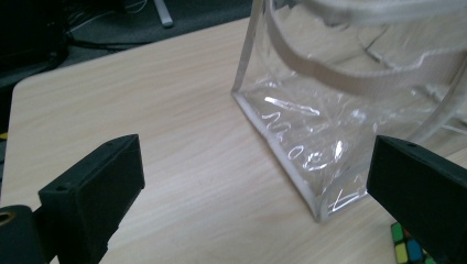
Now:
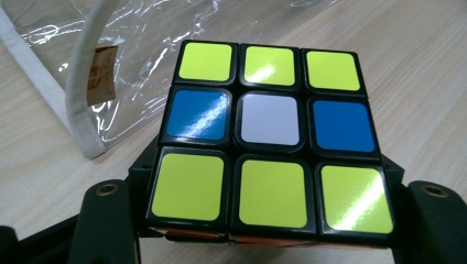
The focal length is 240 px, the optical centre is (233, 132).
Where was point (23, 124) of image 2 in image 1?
[277, 190]
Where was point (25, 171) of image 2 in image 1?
[283, 219]
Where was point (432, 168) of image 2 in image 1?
out of view
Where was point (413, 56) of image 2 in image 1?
out of view
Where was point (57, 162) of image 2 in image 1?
[299, 219]
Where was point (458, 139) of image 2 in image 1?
out of view
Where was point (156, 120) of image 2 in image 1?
[353, 207]
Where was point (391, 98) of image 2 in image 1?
out of view
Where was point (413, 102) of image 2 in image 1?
out of view
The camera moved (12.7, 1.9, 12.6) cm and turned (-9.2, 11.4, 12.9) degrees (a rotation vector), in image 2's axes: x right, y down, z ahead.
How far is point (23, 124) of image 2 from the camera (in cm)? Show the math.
In image 1: (277, 190)
Lens distortion: small
Corrected for the turn = (277, 190) rotated by (9.2, -11.4, -12.9) degrees = (236, 144)
Disparity in x = 236 − 23 = 213 px
Pixels from centre = 236 − 233 = 3 px
Depth = (focal length × move right − pixels from centre × move ahead) / disparity = (240 × 12.7 − 3 × 12.6) / 213 = (3048 − 37.8) / 213 = 3010.2 / 213 = 14.1 cm
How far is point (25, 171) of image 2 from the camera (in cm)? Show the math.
In image 1: (283, 219)
Lens distortion: small
Corrected for the turn = (283, 219) rotated by (9.2, -11.4, -12.9) degrees = (247, 169)
Disparity in x = 247 − 25 = 222 px
Pixels from centre = 247 − 233 = 14 px
Depth = (focal length × move right − pixels from centre × move ahead) / disparity = (240 × 12.7 − 14 × 12.6) / 222 = (3048 − 176.4) / 222 = 2871.6 / 222 = 12.9 cm
